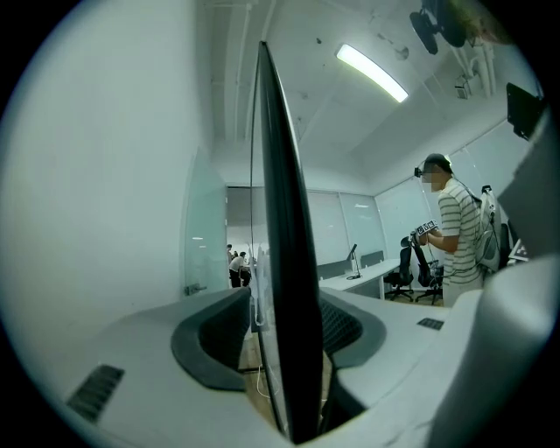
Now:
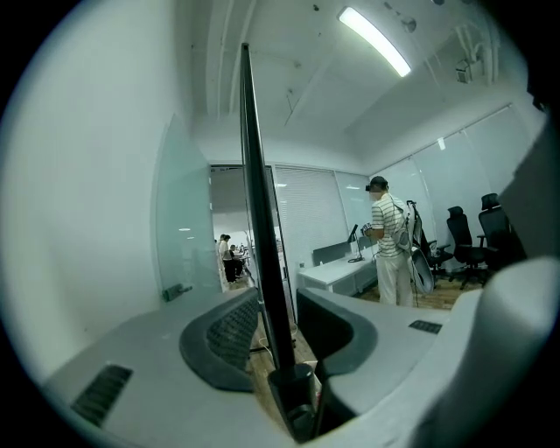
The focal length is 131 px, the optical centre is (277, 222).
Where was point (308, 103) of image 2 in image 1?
[315, 129]
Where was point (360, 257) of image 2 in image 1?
[359, 275]
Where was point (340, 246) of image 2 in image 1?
[340, 263]
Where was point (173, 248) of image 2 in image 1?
[195, 256]
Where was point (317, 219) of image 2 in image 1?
[319, 237]
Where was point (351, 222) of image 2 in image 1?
[352, 241]
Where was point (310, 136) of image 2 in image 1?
[317, 159]
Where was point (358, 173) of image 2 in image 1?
[363, 194]
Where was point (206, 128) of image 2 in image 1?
[224, 152]
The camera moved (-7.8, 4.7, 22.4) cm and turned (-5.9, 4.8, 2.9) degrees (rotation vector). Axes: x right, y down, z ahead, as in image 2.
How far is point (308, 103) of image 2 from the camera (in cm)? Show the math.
In image 1: (315, 129)
Lens distortion: too large to triangulate
Depth by eye ≈ 187.2 cm
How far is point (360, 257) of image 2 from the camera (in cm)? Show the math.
In image 1: (359, 275)
Lens distortion: too large to triangulate
Depth by eye ≈ 166.6 cm
